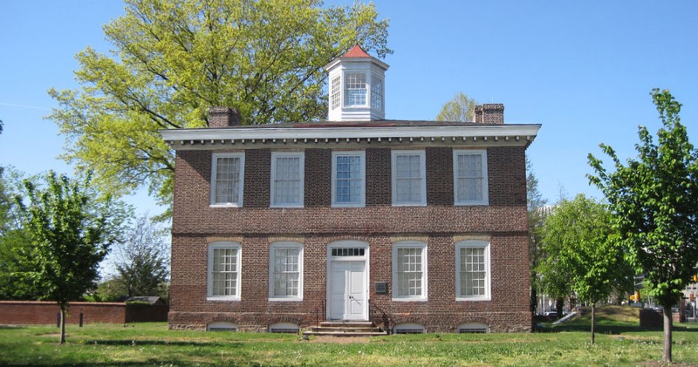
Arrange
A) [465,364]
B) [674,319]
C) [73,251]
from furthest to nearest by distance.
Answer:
[674,319], [73,251], [465,364]

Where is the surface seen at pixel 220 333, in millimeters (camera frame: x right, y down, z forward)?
(-4093, 4773, 22000)

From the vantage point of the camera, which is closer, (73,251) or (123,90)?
(73,251)

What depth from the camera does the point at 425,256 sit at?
76.4 ft

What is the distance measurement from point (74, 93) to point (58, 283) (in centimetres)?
1783

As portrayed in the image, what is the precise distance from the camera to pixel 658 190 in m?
14.5

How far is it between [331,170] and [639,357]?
11.8 m

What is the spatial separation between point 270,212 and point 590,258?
34.7ft

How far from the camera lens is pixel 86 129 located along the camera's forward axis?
3281 centimetres

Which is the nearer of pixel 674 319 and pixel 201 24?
pixel 201 24

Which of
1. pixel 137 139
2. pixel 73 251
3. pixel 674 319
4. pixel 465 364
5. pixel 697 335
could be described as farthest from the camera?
pixel 674 319

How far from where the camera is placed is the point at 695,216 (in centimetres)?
1445

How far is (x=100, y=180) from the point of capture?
1258 inches

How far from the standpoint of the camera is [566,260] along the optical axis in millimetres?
19547

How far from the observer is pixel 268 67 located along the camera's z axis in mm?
34656

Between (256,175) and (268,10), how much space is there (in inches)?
524

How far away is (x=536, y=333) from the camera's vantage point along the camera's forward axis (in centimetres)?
2222

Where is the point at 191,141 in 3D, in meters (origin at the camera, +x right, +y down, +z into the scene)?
(-5.49, -1.46, 24.09)

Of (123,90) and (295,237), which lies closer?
(295,237)

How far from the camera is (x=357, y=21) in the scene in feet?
124

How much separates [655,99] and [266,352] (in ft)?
34.6

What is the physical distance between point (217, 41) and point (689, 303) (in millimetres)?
64406

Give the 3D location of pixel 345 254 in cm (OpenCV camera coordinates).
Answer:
(-10, 244, 2359)
